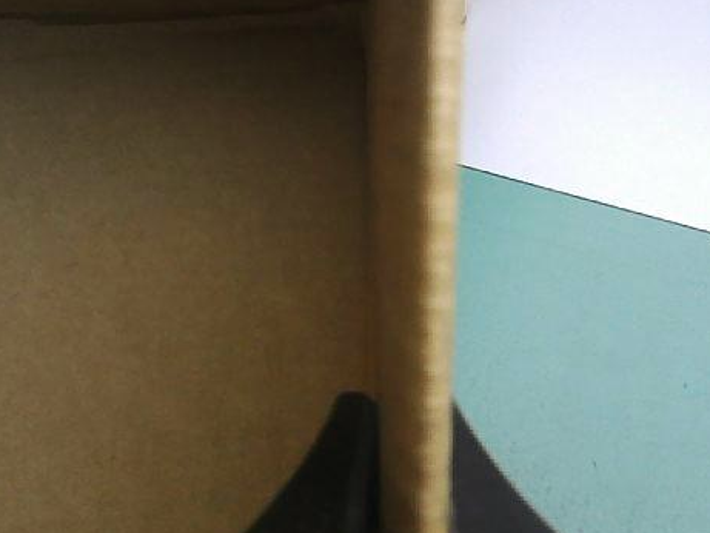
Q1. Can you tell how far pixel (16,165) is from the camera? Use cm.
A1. ~18.0 cm

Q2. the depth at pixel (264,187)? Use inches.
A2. ~7.0 in

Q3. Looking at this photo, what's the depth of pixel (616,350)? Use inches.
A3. ~20.7 in

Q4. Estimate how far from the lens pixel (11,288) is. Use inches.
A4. ~7.1 in

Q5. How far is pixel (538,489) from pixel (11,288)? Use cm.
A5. ~37.0 cm

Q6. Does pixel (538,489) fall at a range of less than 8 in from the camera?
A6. no

